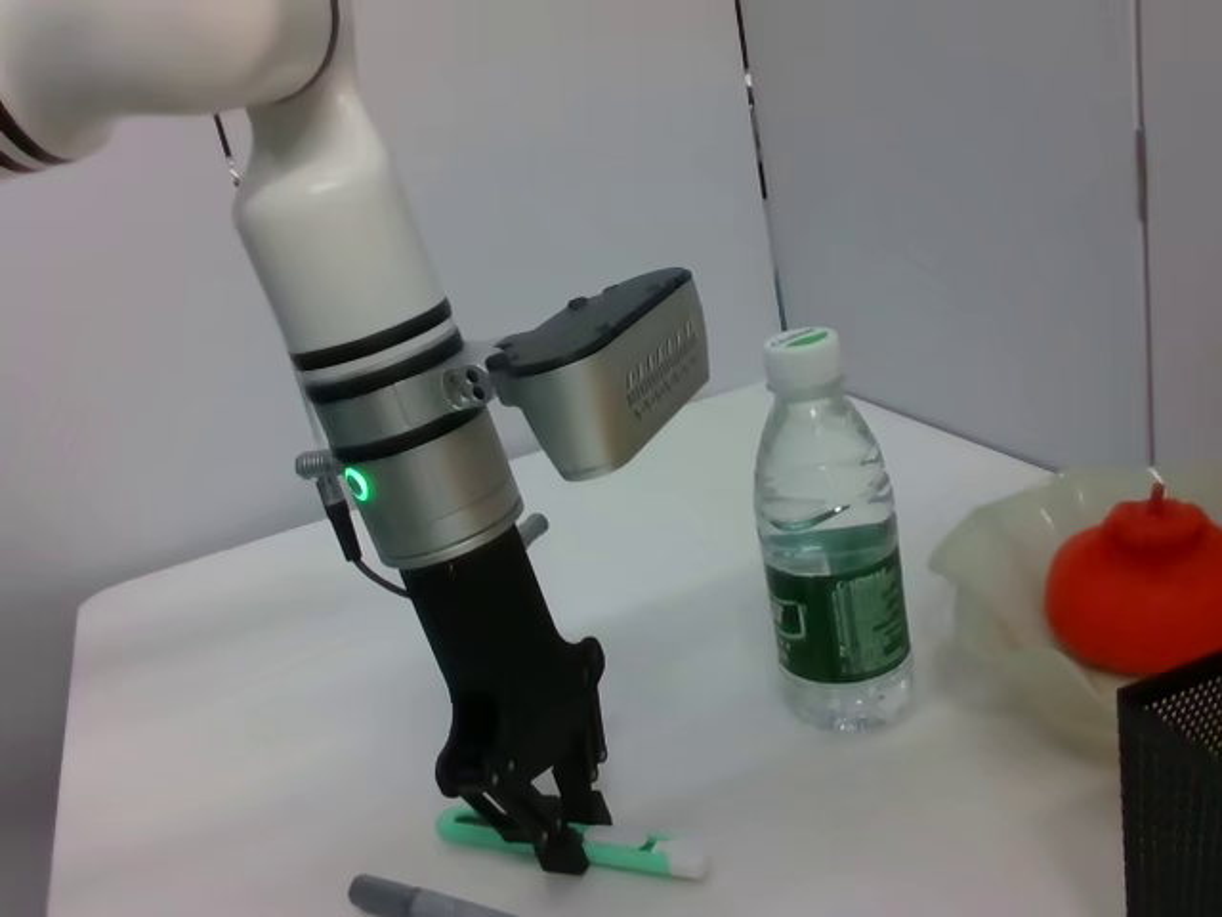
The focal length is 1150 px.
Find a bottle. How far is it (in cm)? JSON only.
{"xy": [833, 572], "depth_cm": 48.2}
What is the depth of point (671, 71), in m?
0.90
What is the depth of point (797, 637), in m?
0.50
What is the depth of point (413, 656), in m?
0.66
